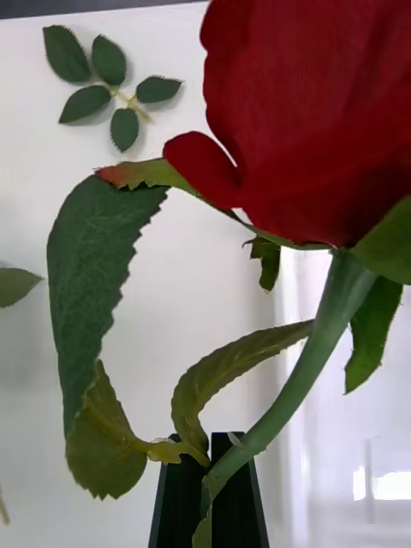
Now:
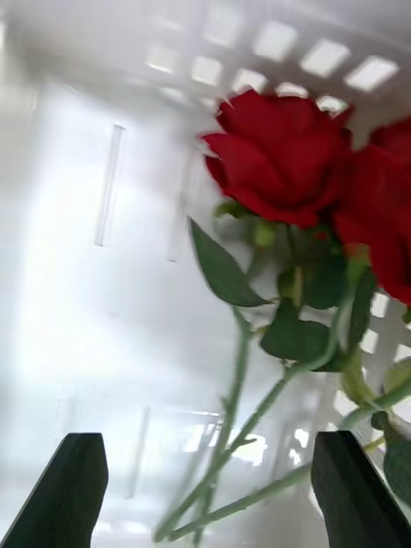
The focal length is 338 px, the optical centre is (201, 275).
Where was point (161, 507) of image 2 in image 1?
out of view
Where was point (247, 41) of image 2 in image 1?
out of view
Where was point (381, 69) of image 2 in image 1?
out of view
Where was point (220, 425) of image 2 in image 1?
out of view
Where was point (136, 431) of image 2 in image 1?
out of view
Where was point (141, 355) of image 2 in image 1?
out of view
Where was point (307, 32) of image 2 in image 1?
out of view
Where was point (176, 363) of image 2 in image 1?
out of view
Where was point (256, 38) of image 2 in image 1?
out of view
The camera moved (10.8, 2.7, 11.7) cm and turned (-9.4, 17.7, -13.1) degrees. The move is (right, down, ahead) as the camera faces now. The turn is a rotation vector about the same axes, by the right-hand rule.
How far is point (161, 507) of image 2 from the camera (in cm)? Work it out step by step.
Same point in image 1: out of view, so can't triangulate
Depth by eye ≈ 24.8 cm
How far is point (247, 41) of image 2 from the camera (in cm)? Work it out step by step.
Same point in image 1: out of view, so can't triangulate
Depth by eye ≈ 15.1 cm
